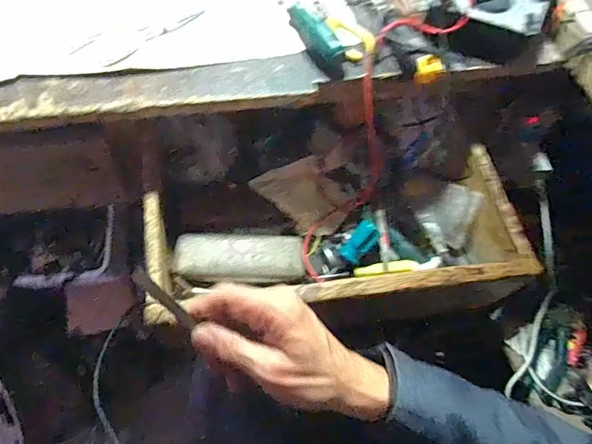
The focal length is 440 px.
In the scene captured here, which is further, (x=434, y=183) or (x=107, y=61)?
(x=434, y=183)

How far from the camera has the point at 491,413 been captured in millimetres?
365

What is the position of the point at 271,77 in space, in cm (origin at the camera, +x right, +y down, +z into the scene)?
(-2.9, -14.7, 44.9)

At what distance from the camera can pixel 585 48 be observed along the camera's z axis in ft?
1.688

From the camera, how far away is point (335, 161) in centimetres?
58.6

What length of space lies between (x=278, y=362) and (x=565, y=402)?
0.594 meters

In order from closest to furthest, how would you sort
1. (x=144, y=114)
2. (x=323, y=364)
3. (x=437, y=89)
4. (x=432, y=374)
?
(x=323, y=364) < (x=432, y=374) < (x=144, y=114) < (x=437, y=89)

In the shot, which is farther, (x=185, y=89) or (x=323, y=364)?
(x=185, y=89)

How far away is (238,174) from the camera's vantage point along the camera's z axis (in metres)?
0.542

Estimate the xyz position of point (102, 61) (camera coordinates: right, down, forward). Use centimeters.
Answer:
(-20.1, -16.5, 42.9)

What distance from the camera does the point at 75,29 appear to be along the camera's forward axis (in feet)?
1.466

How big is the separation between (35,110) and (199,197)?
0.206 m

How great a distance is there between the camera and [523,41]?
0.503m

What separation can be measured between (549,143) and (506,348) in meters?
0.331

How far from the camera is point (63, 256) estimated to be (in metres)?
0.845

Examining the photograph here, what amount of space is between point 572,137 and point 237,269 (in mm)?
422

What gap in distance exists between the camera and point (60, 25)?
447mm

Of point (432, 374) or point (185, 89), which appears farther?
point (185, 89)

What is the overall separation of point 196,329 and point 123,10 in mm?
370

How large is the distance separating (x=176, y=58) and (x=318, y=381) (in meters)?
0.345

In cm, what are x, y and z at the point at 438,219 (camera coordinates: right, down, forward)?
(17.2, -0.3, 57.7)

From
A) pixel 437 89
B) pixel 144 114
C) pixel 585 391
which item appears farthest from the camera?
pixel 585 391

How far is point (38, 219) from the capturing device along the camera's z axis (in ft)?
2.706
